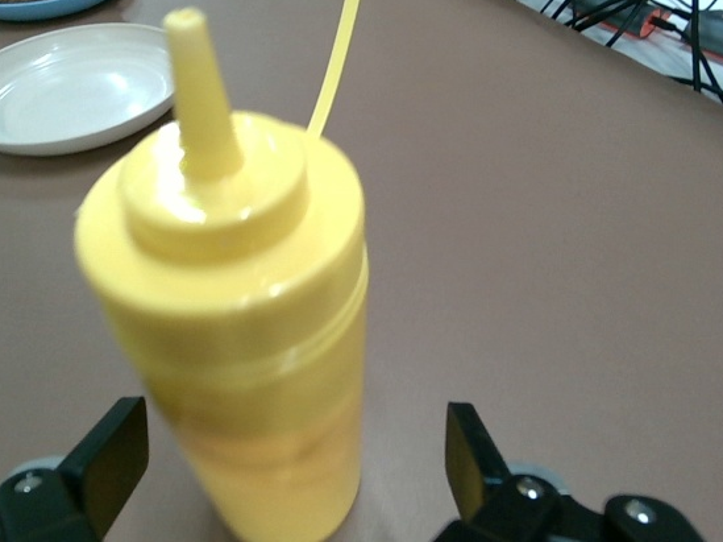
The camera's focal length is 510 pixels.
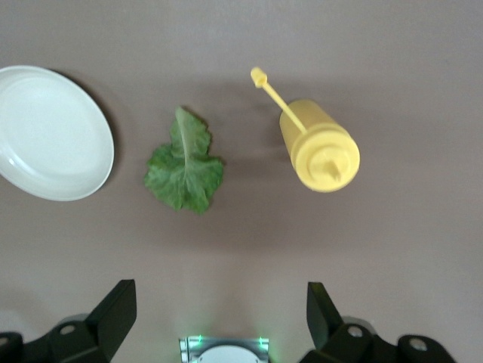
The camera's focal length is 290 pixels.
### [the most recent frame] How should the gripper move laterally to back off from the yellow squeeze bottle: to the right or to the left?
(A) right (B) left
(B)

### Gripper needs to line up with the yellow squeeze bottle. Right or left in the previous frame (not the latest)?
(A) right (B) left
(B)

